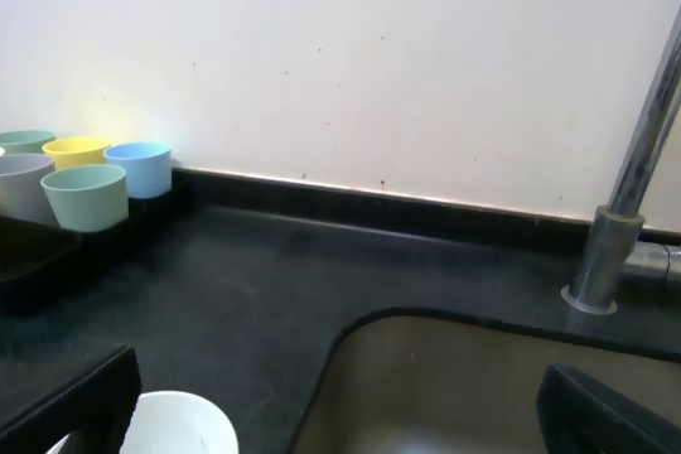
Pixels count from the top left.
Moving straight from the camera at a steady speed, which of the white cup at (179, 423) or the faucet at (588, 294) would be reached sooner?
the white cup

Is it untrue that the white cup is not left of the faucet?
yes

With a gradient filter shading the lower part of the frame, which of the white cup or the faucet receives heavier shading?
the white cup

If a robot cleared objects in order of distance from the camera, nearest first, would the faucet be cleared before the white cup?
no

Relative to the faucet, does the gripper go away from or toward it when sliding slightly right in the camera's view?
toward

